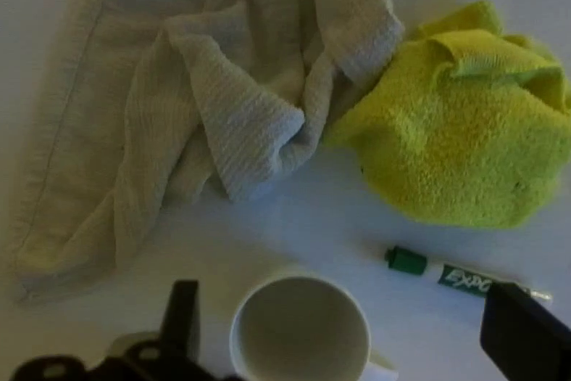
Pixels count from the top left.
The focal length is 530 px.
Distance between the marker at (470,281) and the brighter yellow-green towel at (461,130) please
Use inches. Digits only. 4.9
